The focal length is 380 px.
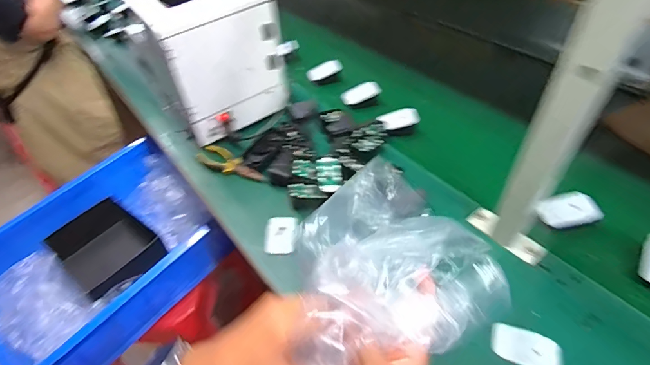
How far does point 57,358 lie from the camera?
0.62m

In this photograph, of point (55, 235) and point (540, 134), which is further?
point (55, 235)

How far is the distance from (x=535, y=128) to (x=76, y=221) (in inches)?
37.64

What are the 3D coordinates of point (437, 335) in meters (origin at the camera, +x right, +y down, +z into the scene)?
(0.091, 0.125, 0.330)

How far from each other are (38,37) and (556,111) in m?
1.31

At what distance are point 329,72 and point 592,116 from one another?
1.869ft

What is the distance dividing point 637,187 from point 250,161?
30.09 inches

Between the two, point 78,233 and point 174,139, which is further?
point 78,233

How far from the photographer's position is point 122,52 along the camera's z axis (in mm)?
1084

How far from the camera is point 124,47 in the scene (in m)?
1.09

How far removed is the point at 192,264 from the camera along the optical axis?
77.8 cm

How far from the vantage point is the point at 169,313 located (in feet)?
2.61

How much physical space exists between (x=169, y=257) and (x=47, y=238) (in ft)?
1.17

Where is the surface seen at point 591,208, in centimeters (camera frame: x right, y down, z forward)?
(38.8, 3.5, 59.0)

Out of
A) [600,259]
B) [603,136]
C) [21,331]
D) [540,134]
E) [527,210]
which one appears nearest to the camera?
[540,134]

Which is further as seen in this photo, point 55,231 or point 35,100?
point 35,100

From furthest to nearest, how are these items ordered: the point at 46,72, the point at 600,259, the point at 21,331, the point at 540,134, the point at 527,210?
1. the point at 46,72
2. the point at 600,259
3. the point at 21,331
4. the point at 527,210
5. the point at 540,134

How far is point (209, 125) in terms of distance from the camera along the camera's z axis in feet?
2.37

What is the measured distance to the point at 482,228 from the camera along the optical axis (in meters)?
0.61

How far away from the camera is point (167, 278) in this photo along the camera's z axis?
29.19 inches

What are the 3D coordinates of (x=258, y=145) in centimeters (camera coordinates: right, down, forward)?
(-13.4, -7.5, 73.0)

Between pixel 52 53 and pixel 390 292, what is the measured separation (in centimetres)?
129.8

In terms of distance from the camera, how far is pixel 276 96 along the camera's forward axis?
2.600ft
